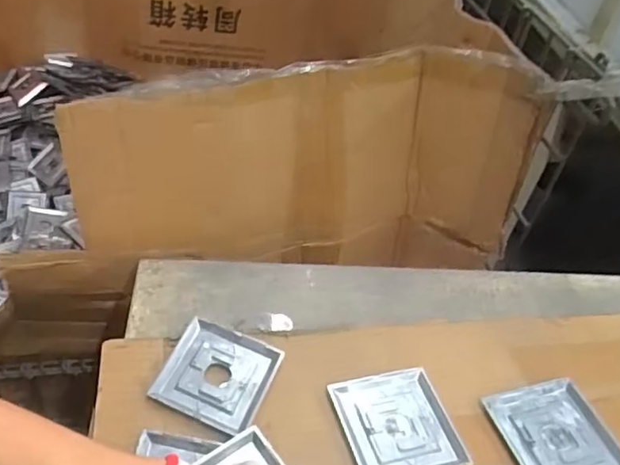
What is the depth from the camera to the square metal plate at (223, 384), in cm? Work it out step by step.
Edge pixels: (171, 351), (264, 397)
Actual span parallel to the image plane ≈ 9.1 cm
Span in the image = √((264 − 171)² + (397 − 351)²) = 104 px
Focal length ≈ 580 px
Depth = focal length × actual span / span in the image = 580 × 9.1 / 104 = 50.8 cm
